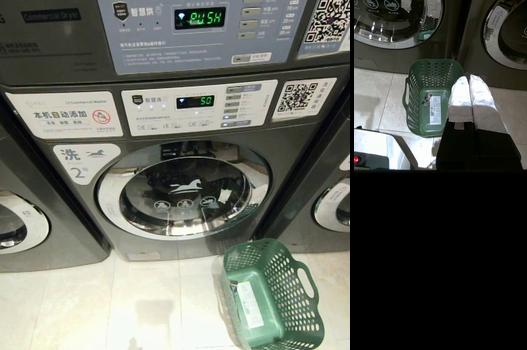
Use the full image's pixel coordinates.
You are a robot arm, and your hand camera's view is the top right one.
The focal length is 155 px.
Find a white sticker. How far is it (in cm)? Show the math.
Location: (435, 109)
Endpoints: (435, 96), (435, 124)
Span in the image = 124 - 96 = 28 px
True span ≈ 19.1 cm
Distance from the camera = focal length × true span / span in the image = 155 × 19.1 / 28 = 105.7 cm
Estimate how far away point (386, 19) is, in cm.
66.1
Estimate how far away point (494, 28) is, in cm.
62.2
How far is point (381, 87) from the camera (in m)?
1.037
